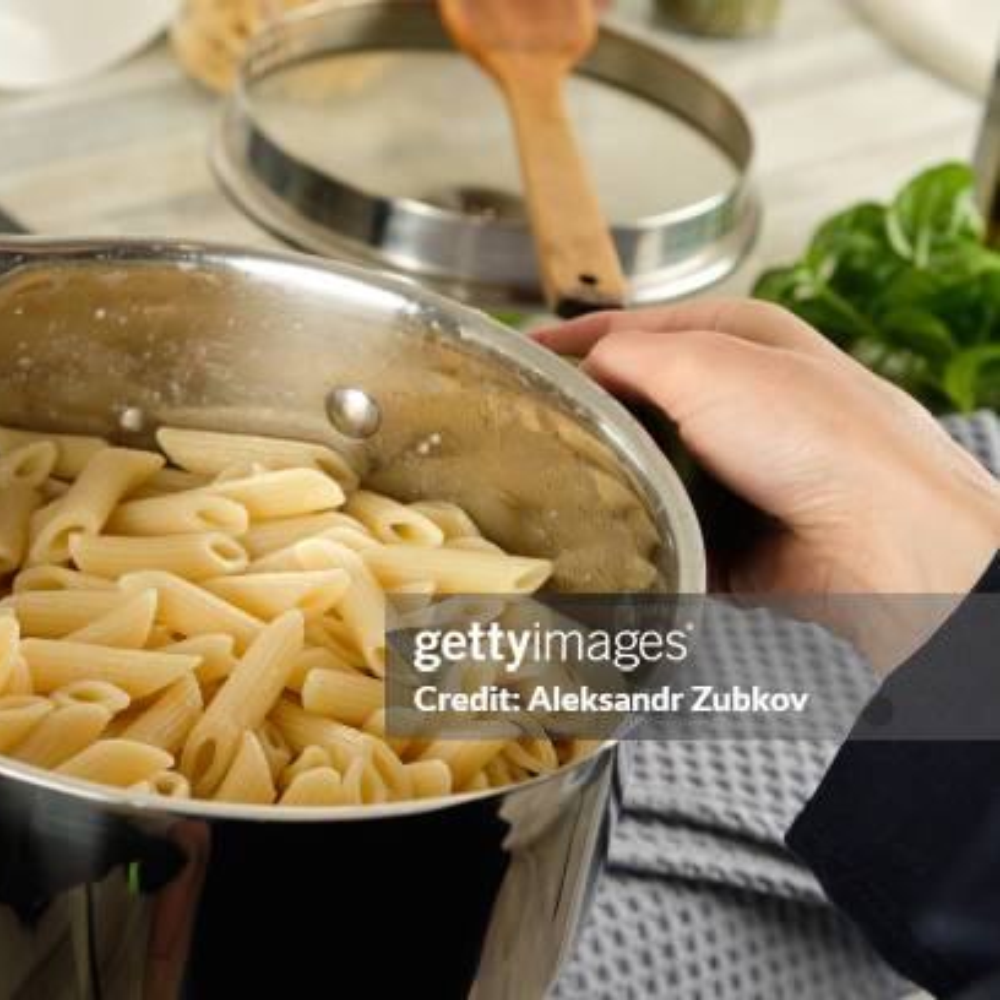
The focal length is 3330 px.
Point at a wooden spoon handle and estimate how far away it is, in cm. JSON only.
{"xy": [560, 189], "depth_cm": 111.1}
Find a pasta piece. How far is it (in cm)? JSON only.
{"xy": [251, 454], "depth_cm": 90.7}
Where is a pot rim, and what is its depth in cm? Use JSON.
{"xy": [175, 251], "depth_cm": 87.0}
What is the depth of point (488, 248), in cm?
116.3
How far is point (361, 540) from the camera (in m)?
0.879
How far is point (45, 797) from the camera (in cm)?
71.0
